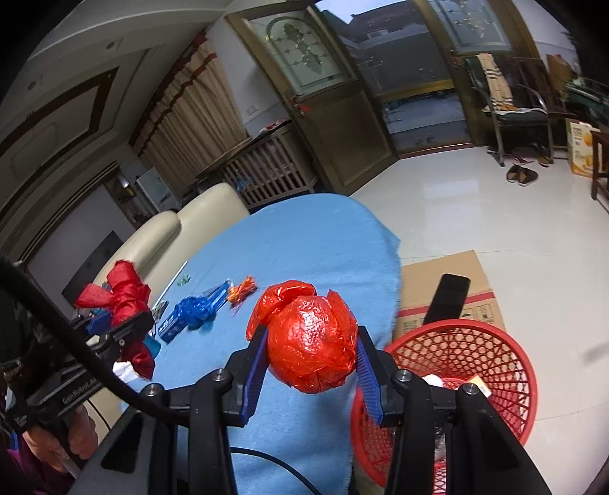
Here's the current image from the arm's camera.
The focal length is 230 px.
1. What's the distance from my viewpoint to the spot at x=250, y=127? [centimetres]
~270.1 centimetres
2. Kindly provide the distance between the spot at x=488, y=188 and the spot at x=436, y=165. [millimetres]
~715 millimetres
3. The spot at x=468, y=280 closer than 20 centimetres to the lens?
No
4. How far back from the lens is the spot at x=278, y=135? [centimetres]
~198.0 centimetres
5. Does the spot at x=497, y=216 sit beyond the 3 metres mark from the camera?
No
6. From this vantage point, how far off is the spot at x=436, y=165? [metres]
~1.856 metres
